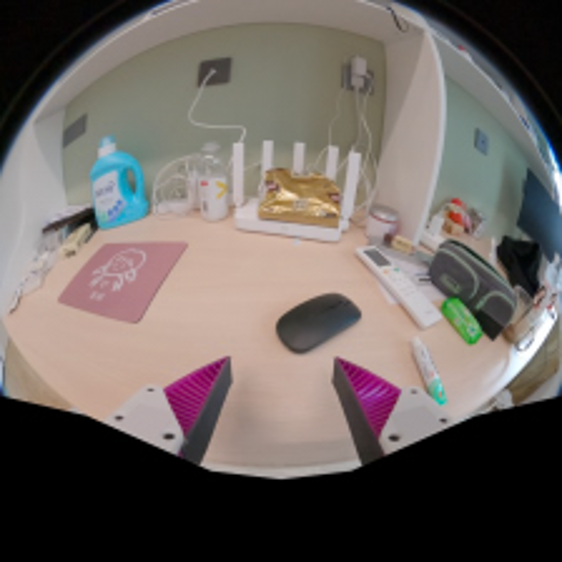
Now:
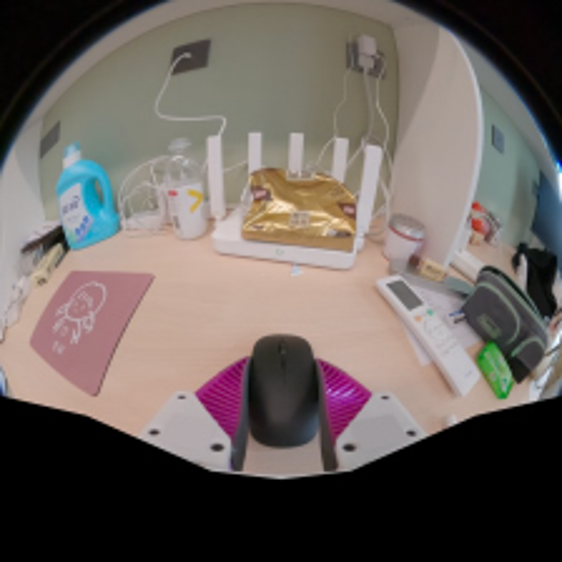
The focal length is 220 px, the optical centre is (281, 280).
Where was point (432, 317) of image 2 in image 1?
[398, 273]
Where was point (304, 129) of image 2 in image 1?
[306, 139]
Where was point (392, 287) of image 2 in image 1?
[368, 253]
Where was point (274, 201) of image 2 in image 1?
[282, 192]
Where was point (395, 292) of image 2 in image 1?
[369, 256]
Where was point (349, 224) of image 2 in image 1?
[335, 207]
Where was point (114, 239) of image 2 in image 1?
[144, 221]
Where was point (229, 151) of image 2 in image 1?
[246, 154]
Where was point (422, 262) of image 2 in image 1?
[394, 238]
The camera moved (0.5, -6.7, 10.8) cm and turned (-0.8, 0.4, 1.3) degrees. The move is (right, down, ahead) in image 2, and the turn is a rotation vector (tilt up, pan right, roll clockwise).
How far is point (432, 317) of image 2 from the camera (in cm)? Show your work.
In image 1: (398, 273)
Lens distortion: too large to triangulate
Depth by eye ~ 22.2 cm
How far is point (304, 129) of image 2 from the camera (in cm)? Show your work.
In image 1: (306, 139)
Lens distortion: too large to triangulate
Depth by eye ~ 37.1 cm
